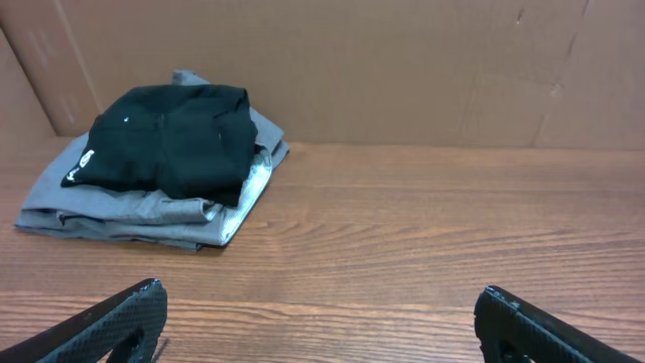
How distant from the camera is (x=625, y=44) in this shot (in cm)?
51.8

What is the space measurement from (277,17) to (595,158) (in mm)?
598

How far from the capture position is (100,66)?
556 millimetres

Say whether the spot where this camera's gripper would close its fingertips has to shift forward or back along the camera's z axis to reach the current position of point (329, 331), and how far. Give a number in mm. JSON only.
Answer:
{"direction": "forward", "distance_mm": 179}

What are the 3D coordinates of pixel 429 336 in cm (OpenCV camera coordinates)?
(8.8, 12.8, 27.1)

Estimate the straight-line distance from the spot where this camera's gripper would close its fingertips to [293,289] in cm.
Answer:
22.9

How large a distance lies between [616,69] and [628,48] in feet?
0.103

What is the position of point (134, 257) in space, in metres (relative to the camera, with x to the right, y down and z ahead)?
(-0.201, 0.080, 0.346)

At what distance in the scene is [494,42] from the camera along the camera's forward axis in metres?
0.519

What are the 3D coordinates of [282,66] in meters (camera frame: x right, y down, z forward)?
(-0.068, -0.194, 0.545)

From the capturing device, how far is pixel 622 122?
0.585m

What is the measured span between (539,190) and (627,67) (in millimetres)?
278

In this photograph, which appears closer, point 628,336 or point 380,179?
point 628,336

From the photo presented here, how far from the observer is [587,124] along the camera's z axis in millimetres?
589

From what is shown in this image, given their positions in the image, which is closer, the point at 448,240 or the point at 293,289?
the point at 293,289

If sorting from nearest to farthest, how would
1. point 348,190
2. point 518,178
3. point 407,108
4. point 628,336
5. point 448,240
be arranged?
1. point 628,336
2. point 448,240
3. point 348,190
4. point 518,178
5. point 407,108

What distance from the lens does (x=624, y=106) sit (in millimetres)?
570

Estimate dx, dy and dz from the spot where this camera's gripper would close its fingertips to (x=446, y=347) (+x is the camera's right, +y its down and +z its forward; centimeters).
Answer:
(10.1, 9.9, 16.7)

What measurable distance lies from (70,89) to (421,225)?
0.642 meters

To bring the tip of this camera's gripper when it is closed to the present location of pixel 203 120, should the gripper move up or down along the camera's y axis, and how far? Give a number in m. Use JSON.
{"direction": "up", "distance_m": 0.109}

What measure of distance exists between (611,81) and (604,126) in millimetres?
85

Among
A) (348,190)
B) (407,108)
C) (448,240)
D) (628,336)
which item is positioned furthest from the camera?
(407,108)

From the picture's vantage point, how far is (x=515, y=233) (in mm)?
389

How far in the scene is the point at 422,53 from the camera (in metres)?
0.530

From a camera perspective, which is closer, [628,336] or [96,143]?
[628,336]

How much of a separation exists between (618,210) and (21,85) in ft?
3.127

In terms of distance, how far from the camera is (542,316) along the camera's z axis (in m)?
0.073
